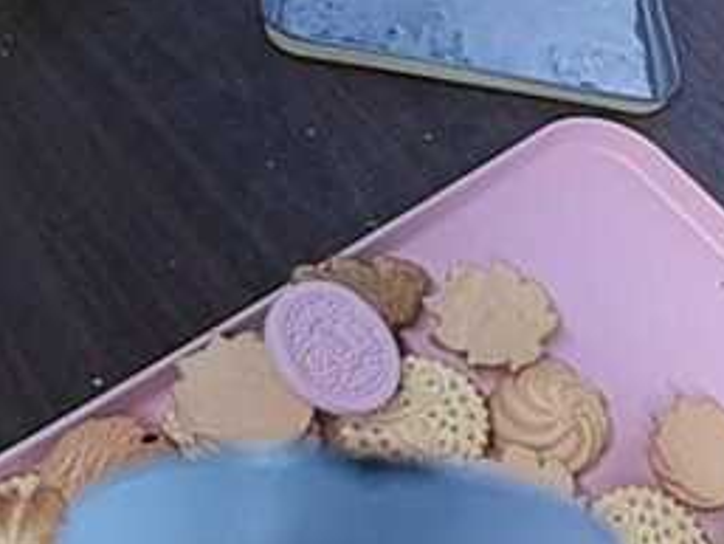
Pixel <550, 7> — depth?
Around 43 centimeters.

How far into the scene is pixel <283, 91>, counting from the camera?
Around 38 centimeters.

So how far away from us is pixel <392, 362> in this picture?
Around 29 centimeters.

Could you check which is nearer to the camera, pixel <105, 474> or pixel <446, 373>?
Pixel <105, 474>.

